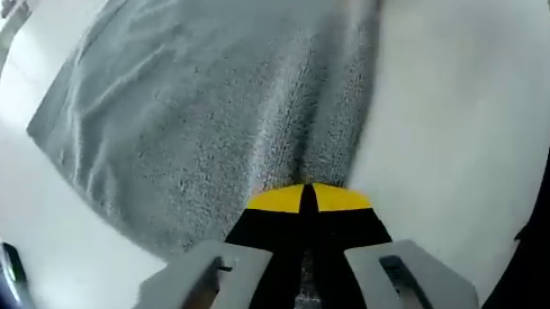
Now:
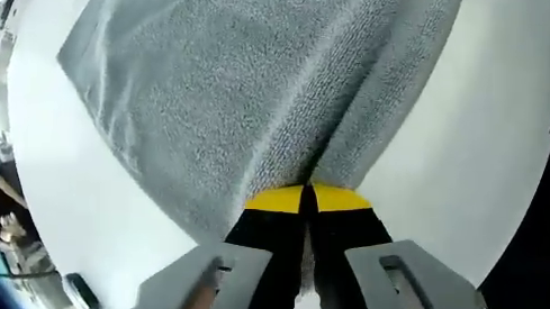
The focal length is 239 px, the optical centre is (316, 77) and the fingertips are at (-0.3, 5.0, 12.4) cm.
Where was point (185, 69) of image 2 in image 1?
[158, 113]
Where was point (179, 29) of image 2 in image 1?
[148, 82]
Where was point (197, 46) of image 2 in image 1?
[167, 93]
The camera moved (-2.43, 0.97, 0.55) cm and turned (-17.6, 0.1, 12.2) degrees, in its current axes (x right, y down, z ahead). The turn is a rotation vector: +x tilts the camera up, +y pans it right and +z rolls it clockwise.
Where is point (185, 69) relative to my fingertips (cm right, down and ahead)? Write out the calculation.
In image 1: (158, 113)
Lens distortion: too large to triangulate
Estimated depth ~ 14.2 cm
Right of the camera ~ -8.8 cm
Down from the camera ~ -0.6 cm
From the fingertips = (right, down, depth) - fingertips = (-8.8, -0.6, 14.2) - (-0.3, 5.0, 12.4) = (-8.5, -5.6, 1.8) cm
Would the fingertips close on that exact spot? no
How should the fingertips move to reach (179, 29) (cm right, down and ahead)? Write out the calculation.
In image 1: (148, 82)
Lens distortion: too large to triangulate
Estimated depth ~ 15.1 cm
Right of the camera ~ -10.0 cm
Down from the camera ~ -3.5 cm
From the fingertips = (right, down, depth) - fingertips = (-10.0, -3.5, 15.1) - (-0.3, 5.0, 12.4) = (-9.7, -8.5, 2.7) cm
Would the fingertips close on that exact spot? no
